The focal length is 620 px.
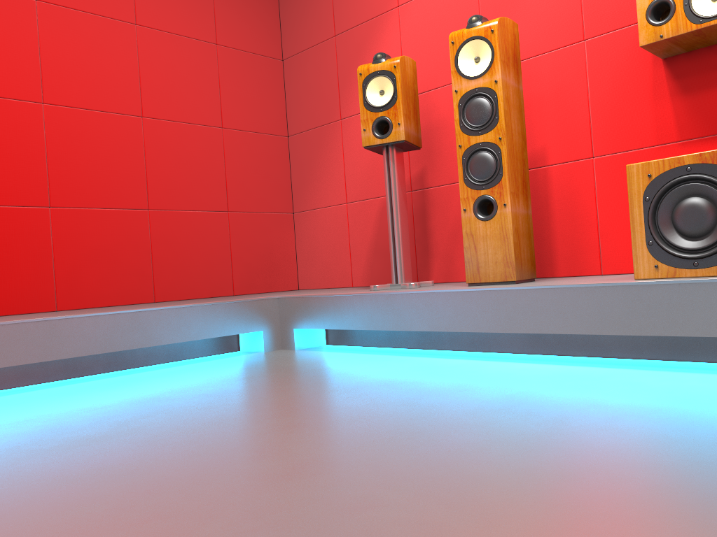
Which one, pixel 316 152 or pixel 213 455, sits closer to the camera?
pixel 213 455

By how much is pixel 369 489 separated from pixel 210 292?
2.77 metres

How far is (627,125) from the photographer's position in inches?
99.3

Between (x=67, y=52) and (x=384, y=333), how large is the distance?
2.09m

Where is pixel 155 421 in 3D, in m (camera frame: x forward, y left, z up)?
(1.54, 0.50, -0.38)

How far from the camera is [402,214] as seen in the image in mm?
2800

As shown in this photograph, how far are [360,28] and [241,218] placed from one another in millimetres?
1303

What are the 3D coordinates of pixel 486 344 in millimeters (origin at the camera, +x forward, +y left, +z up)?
(2343, -485, -287)

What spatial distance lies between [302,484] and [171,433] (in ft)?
1.71

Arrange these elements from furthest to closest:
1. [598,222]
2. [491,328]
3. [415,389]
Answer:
[598,222], [491,328], [415,389]

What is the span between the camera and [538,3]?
2.77 m

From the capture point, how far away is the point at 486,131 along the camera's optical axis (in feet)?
7.73

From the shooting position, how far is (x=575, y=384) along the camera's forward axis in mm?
1622

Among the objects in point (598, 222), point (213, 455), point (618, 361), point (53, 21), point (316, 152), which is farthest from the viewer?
point (316, 152)

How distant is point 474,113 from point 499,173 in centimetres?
26

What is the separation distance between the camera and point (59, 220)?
3.00 meters

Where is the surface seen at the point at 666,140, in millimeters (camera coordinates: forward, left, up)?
(2419, -1199, 501)

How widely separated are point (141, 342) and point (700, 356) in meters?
1.95

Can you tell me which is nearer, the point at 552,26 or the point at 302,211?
the point at 552,26

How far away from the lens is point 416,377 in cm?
189

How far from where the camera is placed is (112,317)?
2.35 m

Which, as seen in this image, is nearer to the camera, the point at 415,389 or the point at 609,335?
the point at 415,389

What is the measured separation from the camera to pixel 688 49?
2329mm
